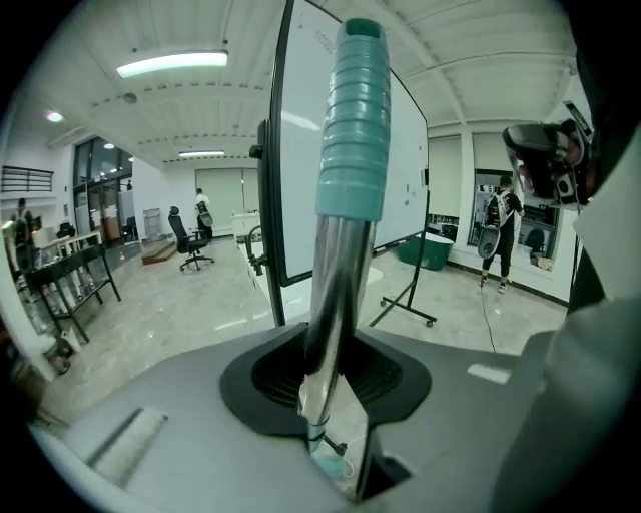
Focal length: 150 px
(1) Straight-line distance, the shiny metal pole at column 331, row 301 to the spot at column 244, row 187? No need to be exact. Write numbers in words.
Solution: six hundred twenty-seven centimetres
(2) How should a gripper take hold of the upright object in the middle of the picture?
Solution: Grasp it firmly around the teal ribbed grip.
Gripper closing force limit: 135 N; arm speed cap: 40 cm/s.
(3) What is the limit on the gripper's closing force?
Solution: 135 N
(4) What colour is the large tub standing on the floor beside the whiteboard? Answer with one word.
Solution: Green
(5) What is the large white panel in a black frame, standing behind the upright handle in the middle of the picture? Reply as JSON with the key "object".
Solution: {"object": "whiteboard"}
